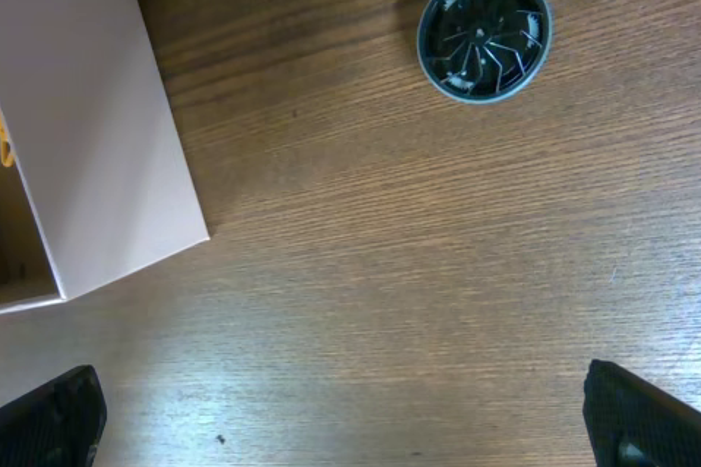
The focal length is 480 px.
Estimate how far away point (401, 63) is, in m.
0.228
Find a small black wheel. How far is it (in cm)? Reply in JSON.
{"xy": [486, 22], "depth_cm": 18.6}
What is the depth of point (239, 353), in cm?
30.0
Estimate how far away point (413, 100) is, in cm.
23.0
